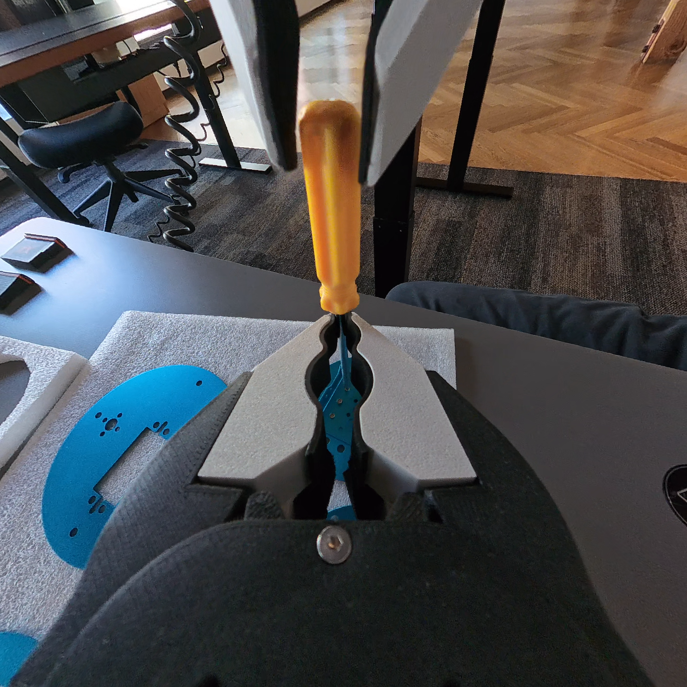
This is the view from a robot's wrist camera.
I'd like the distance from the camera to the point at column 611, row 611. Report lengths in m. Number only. 0.121
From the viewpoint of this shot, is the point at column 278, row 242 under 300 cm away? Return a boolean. True
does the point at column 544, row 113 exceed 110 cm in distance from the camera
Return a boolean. True
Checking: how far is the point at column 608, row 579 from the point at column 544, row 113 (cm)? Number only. 266.6
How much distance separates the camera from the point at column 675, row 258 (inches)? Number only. 43.8
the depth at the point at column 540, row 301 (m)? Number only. 0.367
